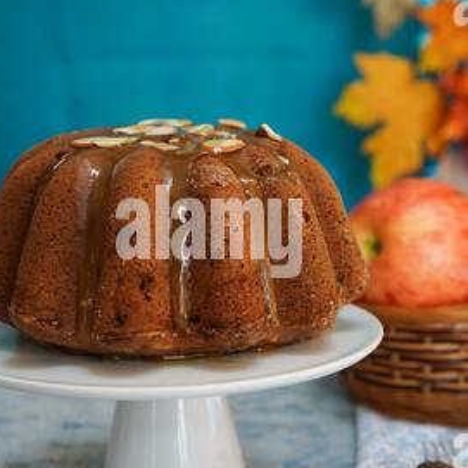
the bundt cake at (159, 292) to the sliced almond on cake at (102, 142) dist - 86 millimeters
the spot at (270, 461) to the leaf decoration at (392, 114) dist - 379 millimeters
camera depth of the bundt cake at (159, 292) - 674 millimeters
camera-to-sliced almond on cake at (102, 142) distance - 719 millimeters
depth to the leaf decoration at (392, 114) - 1126 millimeters
